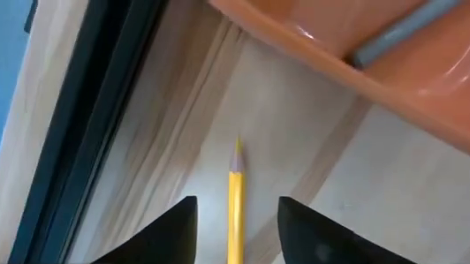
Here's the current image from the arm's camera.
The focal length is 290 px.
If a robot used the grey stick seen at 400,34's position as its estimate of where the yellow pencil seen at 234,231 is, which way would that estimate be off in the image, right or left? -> Right
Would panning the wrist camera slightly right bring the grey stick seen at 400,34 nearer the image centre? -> Yes
